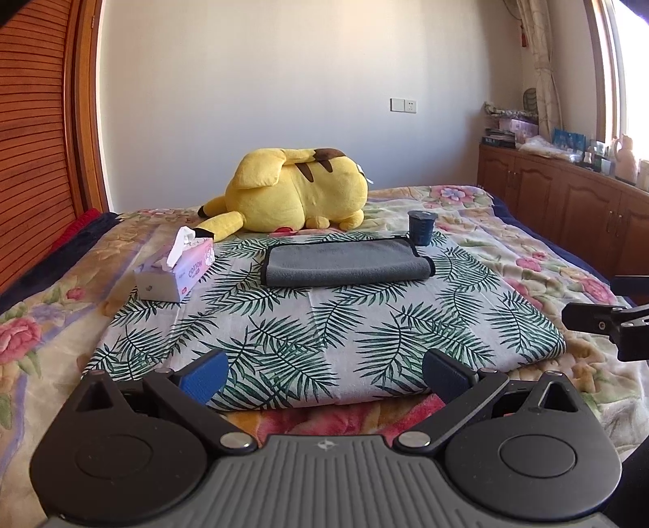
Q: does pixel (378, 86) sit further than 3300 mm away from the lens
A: No.
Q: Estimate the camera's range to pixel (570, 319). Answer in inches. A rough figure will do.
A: Somewhere near 6 in.
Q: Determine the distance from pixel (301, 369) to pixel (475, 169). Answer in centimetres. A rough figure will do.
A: Close to 197 cm.
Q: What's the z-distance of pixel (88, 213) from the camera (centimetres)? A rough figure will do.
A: Its depth is about 70 cm.
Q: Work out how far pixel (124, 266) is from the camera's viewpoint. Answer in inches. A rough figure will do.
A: Pixel (124, 266) sits about 22 in away.
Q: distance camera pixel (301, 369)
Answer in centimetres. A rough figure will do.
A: Looks like 30 cm.
